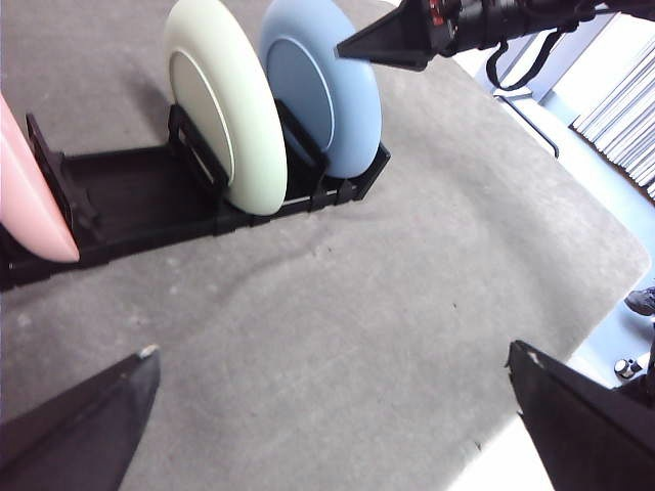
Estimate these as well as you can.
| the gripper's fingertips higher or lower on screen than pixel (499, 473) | higher |
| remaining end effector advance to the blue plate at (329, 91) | 31 cm |
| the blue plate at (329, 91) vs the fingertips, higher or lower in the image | higher |
